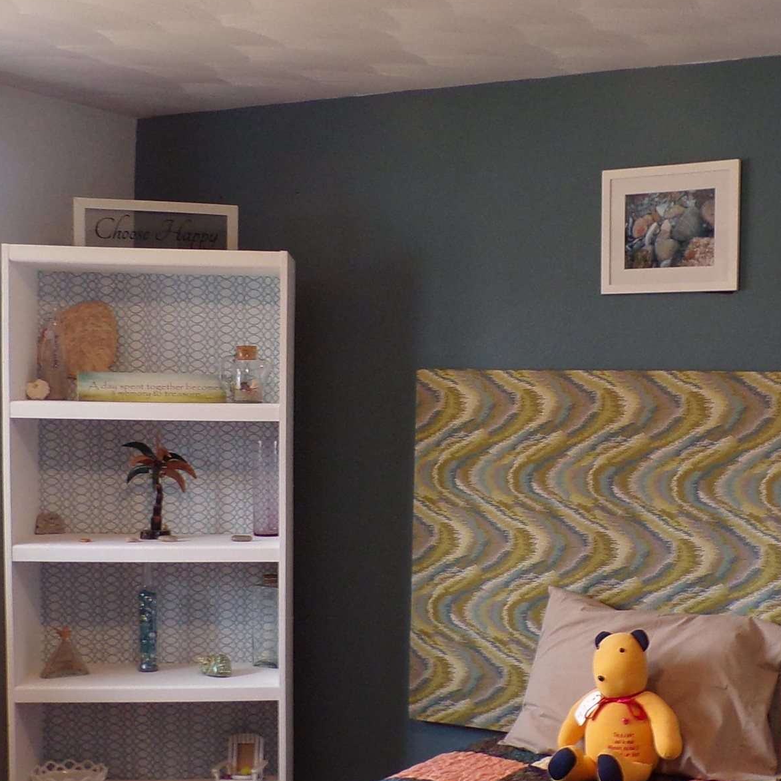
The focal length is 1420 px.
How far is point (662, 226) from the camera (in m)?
3.666
